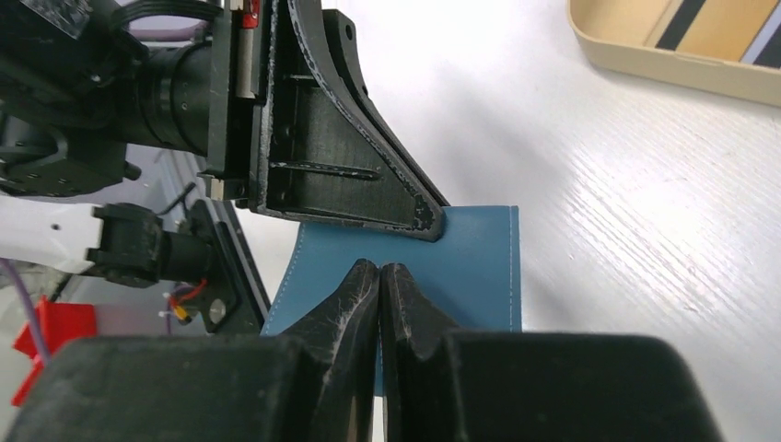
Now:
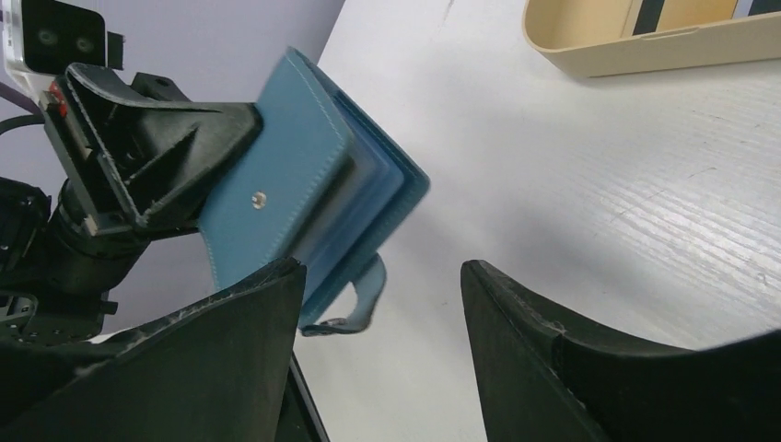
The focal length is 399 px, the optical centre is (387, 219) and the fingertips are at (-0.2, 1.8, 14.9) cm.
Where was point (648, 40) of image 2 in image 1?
[677, 59]
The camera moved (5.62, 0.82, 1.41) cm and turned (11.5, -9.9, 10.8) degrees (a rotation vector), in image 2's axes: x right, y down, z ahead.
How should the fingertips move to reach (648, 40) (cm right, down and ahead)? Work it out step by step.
Same point in image 1: (677, 59)
Lens distortion: small
With the camera's turn undone = (677, 59) rotated by (-11.5, 9.9, -10.8) degrees = (737, 70)
Parallax in x = 737 - 648 = 89 px
Pixels from centre = 737 - 387 = 350 px
Depth = (focal length * move right - pixels from centre * move ahead) / parallax = (399 * 5.62 - 350 * 1.41) / 89 = (2242.38 - 493.5) / 89 = 1748.88 / 89 = 19.7 cm
Right of the camera: about 13.1 cm
Down from the camera: about -9.0 cm
From the fingertips = (right, down, depth) - fingertips = (13.1, -9.0, 19.7) - (-0.2, 1.8, 14.9) = (13.3, -10.8, 4.8) cm
Would the fingertips close on that exact spot? no
